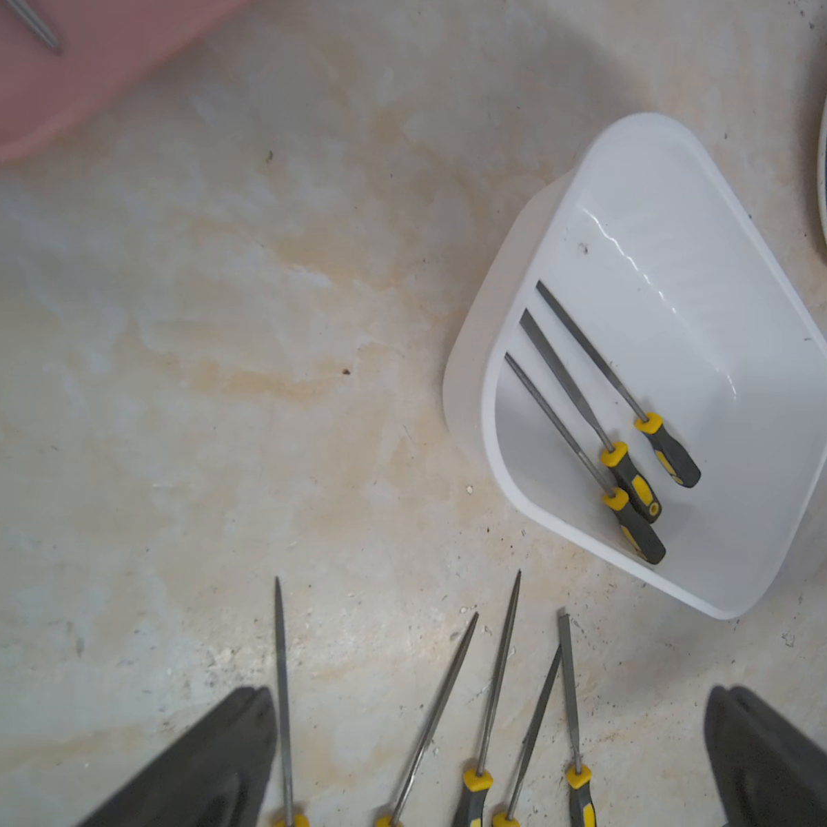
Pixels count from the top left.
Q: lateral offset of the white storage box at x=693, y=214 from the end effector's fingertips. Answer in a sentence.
It comes to 106 mm right.

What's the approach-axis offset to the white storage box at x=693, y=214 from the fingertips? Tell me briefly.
Close to 177 mm.

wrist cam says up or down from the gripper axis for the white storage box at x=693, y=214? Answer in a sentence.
It has to go up to point at the white storage box at x=693, y=214.

